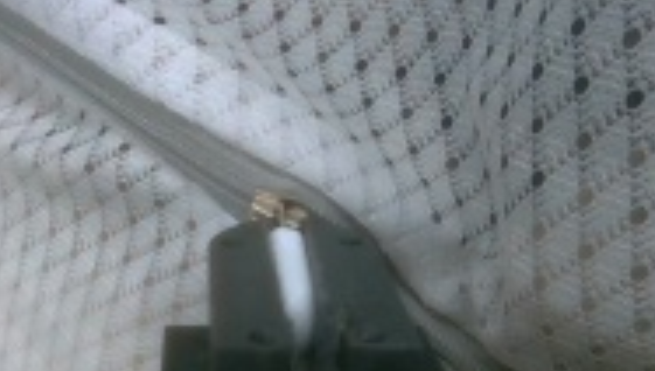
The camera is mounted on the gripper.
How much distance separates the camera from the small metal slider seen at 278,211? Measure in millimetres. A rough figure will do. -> 114
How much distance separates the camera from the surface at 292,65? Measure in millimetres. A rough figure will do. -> 133
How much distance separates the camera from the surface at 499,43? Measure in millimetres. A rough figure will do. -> 120
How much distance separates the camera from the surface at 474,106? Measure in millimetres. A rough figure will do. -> 124
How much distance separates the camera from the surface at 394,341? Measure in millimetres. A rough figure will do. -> 75
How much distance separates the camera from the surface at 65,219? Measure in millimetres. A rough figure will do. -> 146
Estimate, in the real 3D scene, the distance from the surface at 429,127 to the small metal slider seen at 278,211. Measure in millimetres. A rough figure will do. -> 31
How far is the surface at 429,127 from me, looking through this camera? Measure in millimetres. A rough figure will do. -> 129
